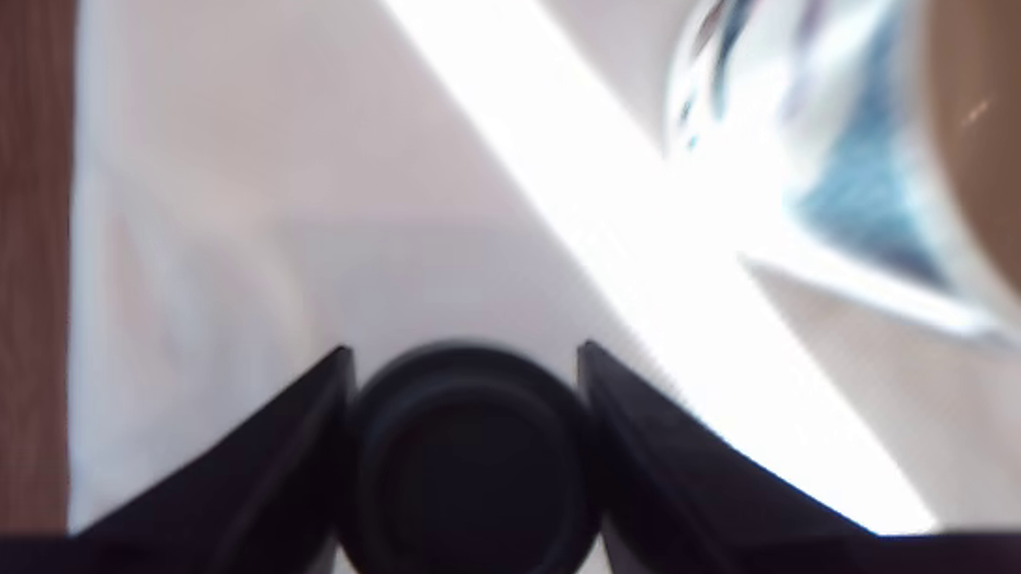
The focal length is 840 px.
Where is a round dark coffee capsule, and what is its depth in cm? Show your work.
Location: (470, 485)
Opposite edges: (346, 483), (593, 483)
Apparent span = 593 - 346 = 247 px
Real span ~ 3.1 cm
Depth = focal length * real span / apparent span = 840 * 3.1 / 247 = 10.5 cm
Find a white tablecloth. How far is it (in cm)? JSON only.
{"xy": [294, 101], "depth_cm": 16.3}
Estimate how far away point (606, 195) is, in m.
0.171
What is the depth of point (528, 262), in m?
0.170
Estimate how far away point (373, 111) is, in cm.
16.5
